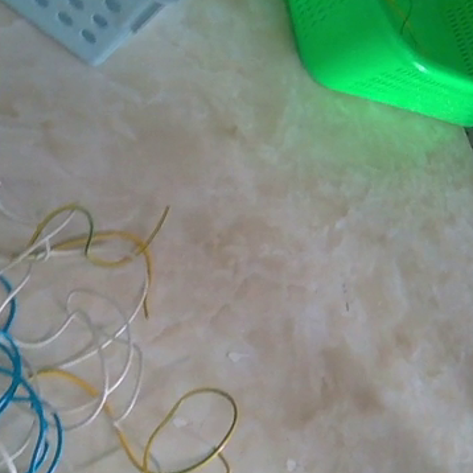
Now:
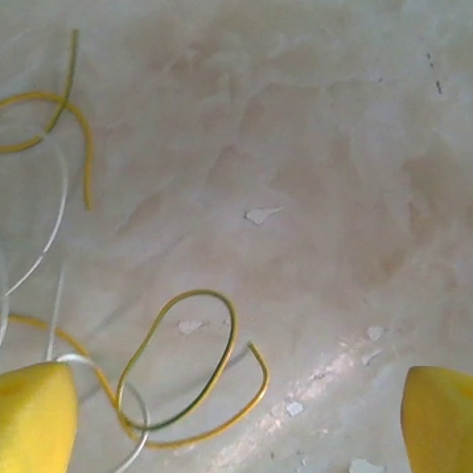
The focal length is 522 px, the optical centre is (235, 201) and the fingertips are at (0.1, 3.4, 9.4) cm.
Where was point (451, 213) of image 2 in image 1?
[345, 392]
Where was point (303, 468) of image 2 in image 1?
out of view
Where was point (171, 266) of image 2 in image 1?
[178, 374]
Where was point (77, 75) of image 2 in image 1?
[158, 232]
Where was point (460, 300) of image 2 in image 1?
[344, 457]
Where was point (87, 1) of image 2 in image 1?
[169, 190]
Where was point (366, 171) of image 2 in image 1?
[301, 347]
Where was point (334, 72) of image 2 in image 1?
[292, 277]
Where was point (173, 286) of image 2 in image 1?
[176, 389]
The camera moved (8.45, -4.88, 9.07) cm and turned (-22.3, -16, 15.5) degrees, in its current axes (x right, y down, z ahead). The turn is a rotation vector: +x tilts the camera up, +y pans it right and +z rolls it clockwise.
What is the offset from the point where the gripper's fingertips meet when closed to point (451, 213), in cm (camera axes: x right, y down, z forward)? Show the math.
Same point in image 1: (345, 392)
Lens distortion: small
Corrected for the turn = (345, 392) rotated by (22.3, 16, -15.5) degrees = (524, 132)
Disparity in y = 132 - 213 = -81 px
Pixels from centre = 132 - 201 = -69 px
Depth = (focal length * move down - pixels from centre * move ahead) / disparity = (522 * (-4.88) - (-69) * 9.07) / (-81) = (-2547.36 - (-625.83)) / (-81) = -1921.53 / (-81) = 23.7 cm
Right of the camera = (x - centre x) * depth / focal length = (451 - 235) * 23.7 / 522 = 9.8 cm
Down from the camera = (y - centre y) * depth / focal length = (213 - 201) * 23.7 / 522 = 0.5 cm
Offset = (right, down, depth) - fingertips = (9.8, 0.5, 23.7) - (0.1, 3.4, 9.4) = (9.7, -2.9, 14.3) cm
Between the fingers? no
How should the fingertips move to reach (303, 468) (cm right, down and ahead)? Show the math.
Same point in image 1: out of view, so can't triangulate
Estimated depth ~ 20.4 cm
Right of the camera = (x - centre x) * depth / focal length = (303 - 235) * 20.4 / 522 = 2.7 cm
Down from the camera = (y - centre y) * depth / focal length = (468 - 201) * 20.4 / 522 = 10.4 cm
Offset = (right, down, depth) - fingertips = (2.7, 10.4, 20.4) - (0.1, 3.4, 9.4) = (2.6, 7.0, 11.0) cm
Between the fingers? no
